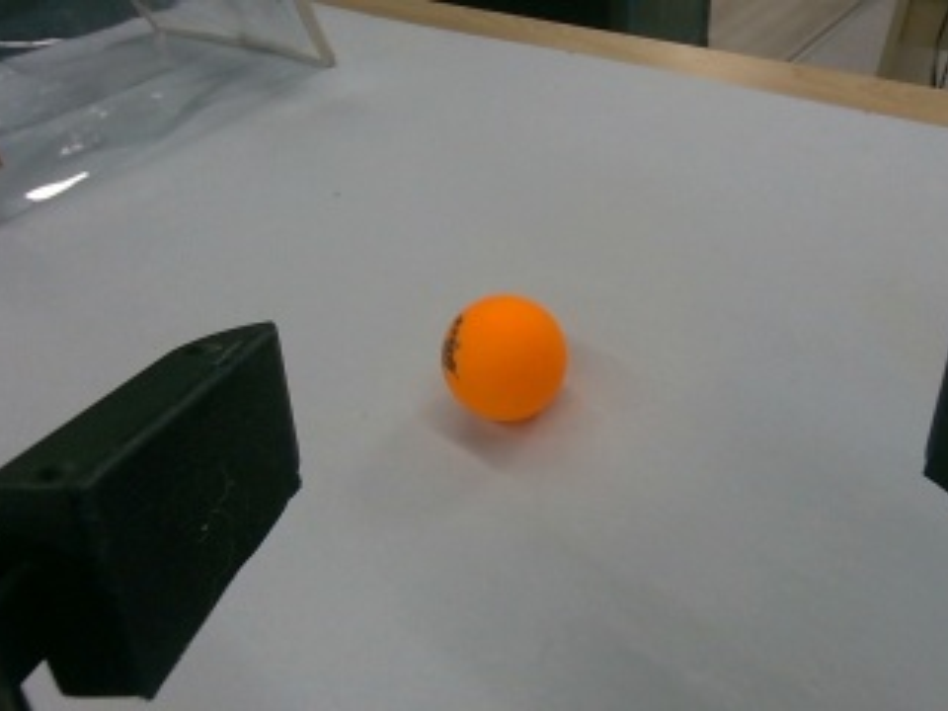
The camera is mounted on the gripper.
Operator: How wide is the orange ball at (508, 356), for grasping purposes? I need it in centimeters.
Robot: 3.8 cm wide.
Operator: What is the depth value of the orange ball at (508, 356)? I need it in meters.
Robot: 0.194 m, roughly.
